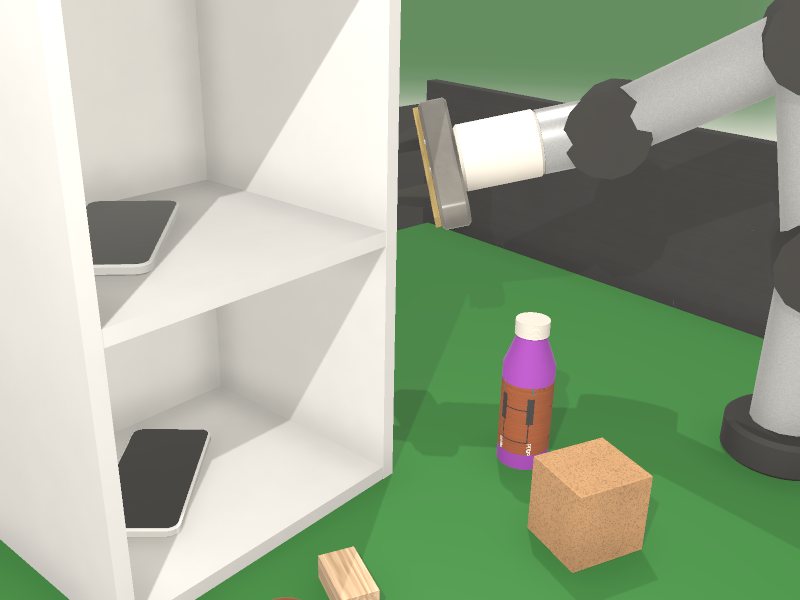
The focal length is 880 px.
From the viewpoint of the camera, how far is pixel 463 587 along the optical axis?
25.31 inches

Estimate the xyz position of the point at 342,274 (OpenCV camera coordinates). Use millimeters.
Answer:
(-48, -21, 727)

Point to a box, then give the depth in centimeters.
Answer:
(588,503), 63.8 centimeters

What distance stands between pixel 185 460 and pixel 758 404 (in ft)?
1.68

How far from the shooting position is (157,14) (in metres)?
0.73

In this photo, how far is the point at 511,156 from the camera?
2.659 feet

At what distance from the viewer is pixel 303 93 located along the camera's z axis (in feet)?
2.29

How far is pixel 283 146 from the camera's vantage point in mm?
730

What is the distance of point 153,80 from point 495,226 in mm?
699

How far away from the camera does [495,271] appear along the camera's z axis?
49.06 inches

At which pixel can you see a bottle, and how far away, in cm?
(526,393), 75.6 cm

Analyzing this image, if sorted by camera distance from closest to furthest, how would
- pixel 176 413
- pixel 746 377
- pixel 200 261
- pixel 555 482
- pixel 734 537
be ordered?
pixel 200 261
pixel 555 482
pixel 734 537
pixel 176 413
pixel 746 377

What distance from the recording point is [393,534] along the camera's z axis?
0.70 metres

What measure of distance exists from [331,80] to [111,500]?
34.4cm

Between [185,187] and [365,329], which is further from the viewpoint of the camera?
[185,187]

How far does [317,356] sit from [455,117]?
673 mm

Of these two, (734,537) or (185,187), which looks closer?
(734,537)

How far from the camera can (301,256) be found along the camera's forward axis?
62.5cm

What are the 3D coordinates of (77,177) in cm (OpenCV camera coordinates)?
(-17.2, -6.5, 46.8)
